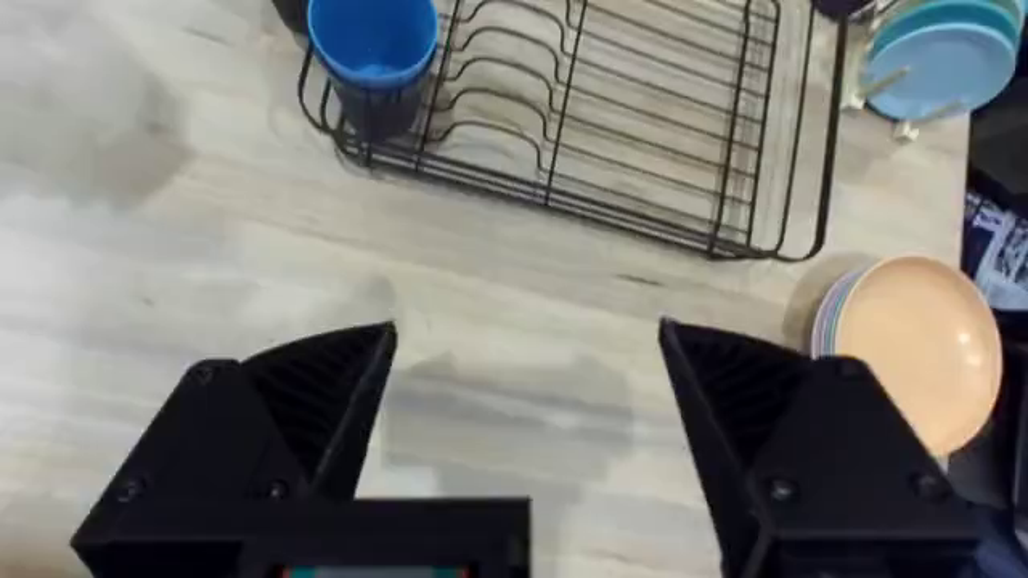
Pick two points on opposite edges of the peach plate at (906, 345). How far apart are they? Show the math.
Real span ≈ 17.3 cm
Edge pixels: (858, 277), (993, 408)
Span in pixels = √((993 − 858)² + (408 − 277)²) = 188 px
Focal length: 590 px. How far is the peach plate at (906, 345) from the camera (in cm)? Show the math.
Depth = focal length × real span ÷ span in pixels = 590 × 17.3 ÷ 188 = 54.3 cm
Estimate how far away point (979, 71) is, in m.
0.532
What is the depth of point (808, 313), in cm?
55.5
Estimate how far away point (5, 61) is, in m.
0.429
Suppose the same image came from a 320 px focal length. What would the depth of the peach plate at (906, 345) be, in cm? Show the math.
Depth = focal length × real span ÷ span in pixels = 320 × 17.3 ÷ 188 = 29.4 cm
